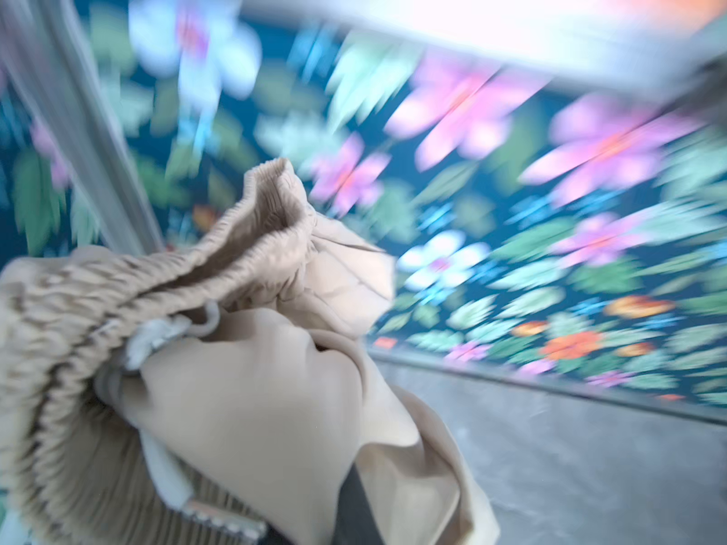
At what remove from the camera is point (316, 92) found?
22.3cm

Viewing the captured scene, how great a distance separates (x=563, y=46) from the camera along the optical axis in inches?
7.38

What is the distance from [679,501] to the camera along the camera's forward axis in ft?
1.596

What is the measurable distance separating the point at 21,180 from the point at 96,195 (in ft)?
0.211

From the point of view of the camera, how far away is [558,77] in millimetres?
198

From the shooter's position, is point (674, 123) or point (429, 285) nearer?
point (674, 123)

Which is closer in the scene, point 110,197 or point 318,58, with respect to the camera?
point 318,58

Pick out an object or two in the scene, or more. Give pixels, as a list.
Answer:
- crinkly stretchy waist (103,302)
- white drawstring (169,330)

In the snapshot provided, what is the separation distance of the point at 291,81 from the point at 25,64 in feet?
0.591

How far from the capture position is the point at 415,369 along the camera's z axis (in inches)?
19.16

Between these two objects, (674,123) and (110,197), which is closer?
(674,123)

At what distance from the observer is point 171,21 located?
0.186m

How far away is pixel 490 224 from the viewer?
12.70 inches

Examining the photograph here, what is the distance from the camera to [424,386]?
1.556 feet

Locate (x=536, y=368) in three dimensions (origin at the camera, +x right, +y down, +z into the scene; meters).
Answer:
(0.283, 0.150, 0.548)

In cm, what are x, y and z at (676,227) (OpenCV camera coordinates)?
(28.4, -3.9, 32.2)

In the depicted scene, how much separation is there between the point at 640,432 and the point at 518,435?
0.214 m

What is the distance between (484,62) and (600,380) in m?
0.568
